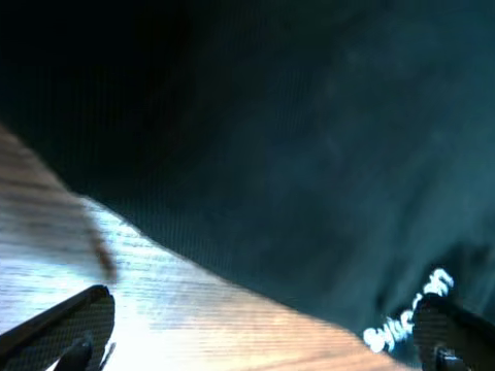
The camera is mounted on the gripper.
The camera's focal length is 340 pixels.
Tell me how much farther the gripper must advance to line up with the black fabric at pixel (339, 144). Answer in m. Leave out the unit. 0.02
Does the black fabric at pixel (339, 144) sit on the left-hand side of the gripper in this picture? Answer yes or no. No.
